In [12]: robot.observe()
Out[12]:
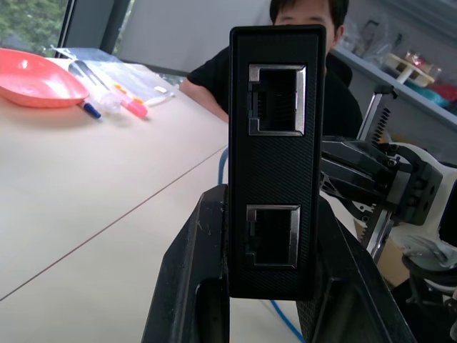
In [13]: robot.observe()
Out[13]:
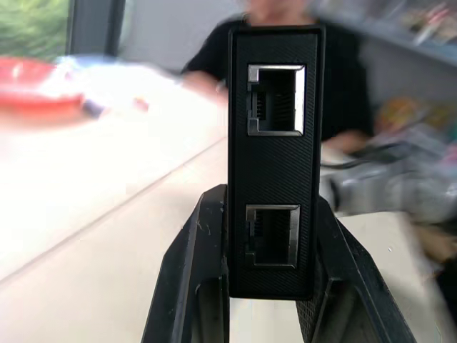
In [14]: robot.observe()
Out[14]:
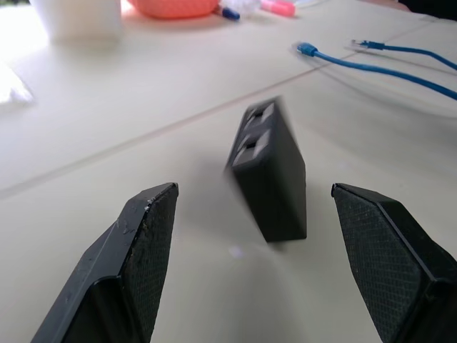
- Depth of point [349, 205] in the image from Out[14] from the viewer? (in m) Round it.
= 0.09
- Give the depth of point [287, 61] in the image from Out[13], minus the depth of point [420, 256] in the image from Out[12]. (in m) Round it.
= -0.19
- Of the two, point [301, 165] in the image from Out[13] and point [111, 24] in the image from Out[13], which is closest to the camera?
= point [301, 165] in the image from Out[13]
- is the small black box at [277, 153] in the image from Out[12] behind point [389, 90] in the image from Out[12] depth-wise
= No.
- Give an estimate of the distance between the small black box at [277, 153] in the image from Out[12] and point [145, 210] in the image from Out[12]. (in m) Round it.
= 0.32
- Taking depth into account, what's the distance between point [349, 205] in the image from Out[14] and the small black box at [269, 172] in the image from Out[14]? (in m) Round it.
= 0.03
